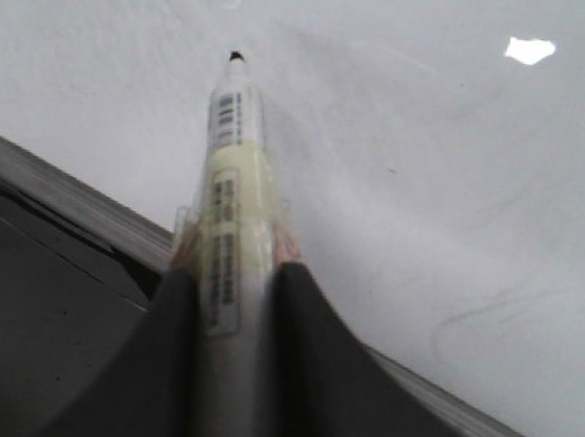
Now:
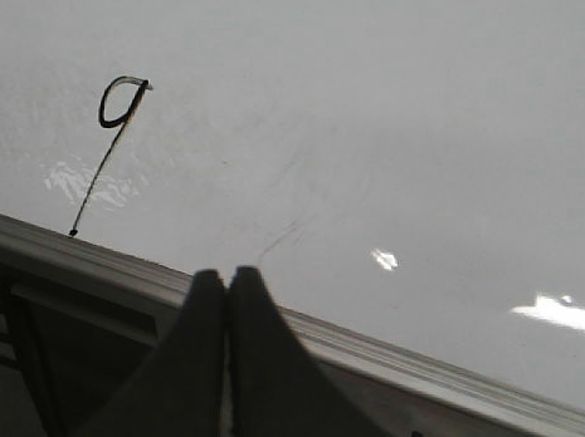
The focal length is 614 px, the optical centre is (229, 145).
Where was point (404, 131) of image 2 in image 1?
out of view
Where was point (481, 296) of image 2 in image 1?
out of view
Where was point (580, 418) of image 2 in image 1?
out of view
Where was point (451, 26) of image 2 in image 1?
out of view
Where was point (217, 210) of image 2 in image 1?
[373, 240]
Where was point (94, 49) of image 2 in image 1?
out of view
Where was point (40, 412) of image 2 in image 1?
[143, 291]
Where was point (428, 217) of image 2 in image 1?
out of view
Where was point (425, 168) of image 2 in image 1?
out of view
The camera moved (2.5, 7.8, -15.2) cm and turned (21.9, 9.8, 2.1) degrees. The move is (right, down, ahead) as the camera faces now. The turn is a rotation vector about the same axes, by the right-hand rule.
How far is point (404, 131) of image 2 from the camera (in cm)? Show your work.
In image 1: out of view, so can't triangulate
Estimated depth ≈ 32.0 cm
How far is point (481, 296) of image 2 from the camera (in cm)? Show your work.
In image 1: out of view, so can't triangulate
Estimated depth ≈ 29.9 cm
